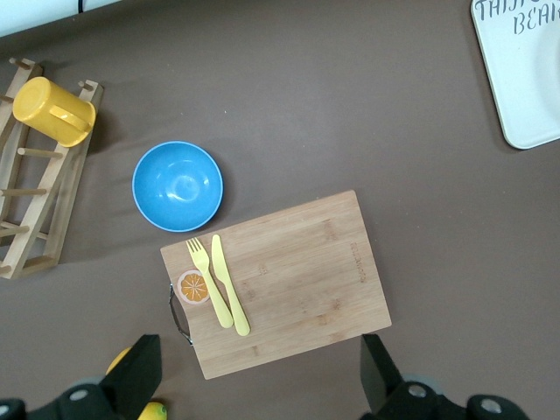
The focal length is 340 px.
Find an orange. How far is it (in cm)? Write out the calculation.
Pixel: (193, 290)
Endpoints: (186, 272), (198, 303)
Span in the image = sqrt((198 - 186)^2 + (303 - 272)^2) = 33 px
Real span ≈ 5.4 cm
Depth = focal length * real span / span in the image = 340 * 5.4 / 33 = 55.6 cm
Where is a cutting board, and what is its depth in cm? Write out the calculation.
Pixel: (302, 262)
Endpoints: (185, 313), (373, 257)
Span in the image = sqrt((373 - 185)^2 + (313 - 257)^2) = 196 px
Real span ≈ 32.1 cm
Depth = focal length * real span / span in the image = 340 * 32.1 / 196 = 55.7 cm
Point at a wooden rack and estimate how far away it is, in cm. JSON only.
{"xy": [59, 181], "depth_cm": 50.4}
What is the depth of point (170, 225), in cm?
51.2
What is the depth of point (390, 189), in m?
0.556
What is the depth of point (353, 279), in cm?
55.3
